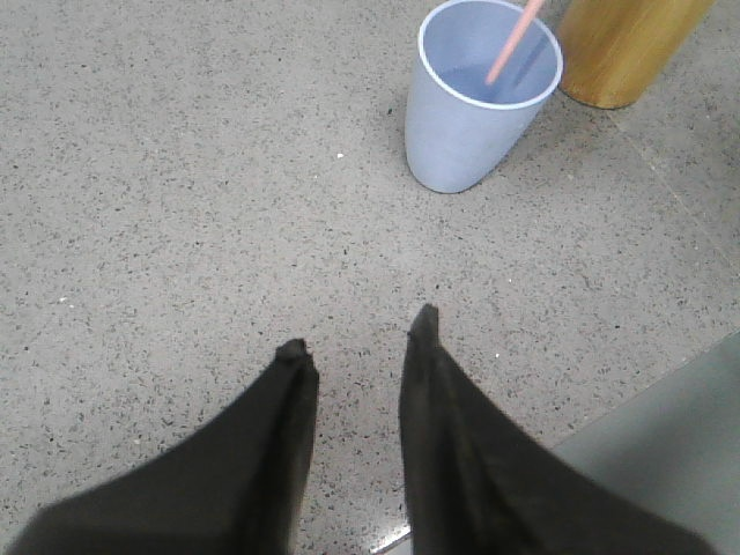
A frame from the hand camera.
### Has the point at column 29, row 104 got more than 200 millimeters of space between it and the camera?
Yes

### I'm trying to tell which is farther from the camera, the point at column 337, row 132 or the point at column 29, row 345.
Looks like the point at column 337, row 132.

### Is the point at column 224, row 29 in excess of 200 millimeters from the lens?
Yes

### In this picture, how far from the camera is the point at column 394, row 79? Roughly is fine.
Close to 426 millimeters.

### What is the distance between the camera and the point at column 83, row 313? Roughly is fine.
Estimated at 324 millimeters.

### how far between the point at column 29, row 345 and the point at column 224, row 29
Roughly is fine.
That's roughly 258 millimeters.

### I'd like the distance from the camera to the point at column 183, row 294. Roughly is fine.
About 335 millimeters from the camera.

